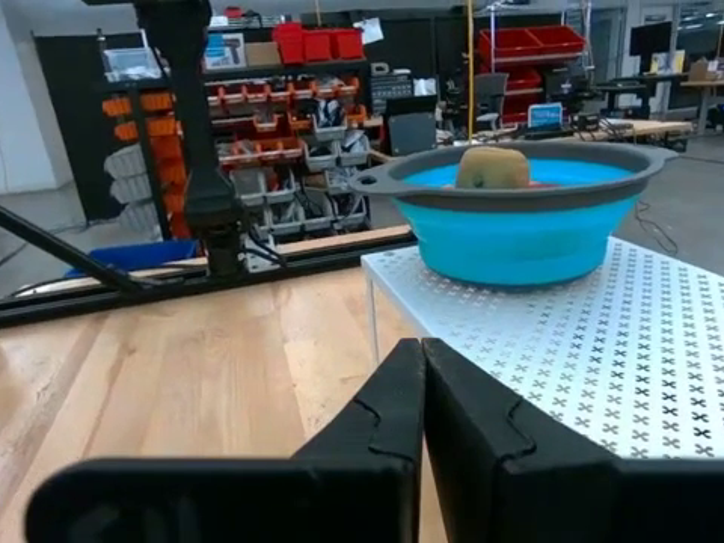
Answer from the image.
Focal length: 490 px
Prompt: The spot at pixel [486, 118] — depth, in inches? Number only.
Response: 138.2

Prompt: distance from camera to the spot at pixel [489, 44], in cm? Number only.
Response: 448.1

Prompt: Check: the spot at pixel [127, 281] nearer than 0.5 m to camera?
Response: no

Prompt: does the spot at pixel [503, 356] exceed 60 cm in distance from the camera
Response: no

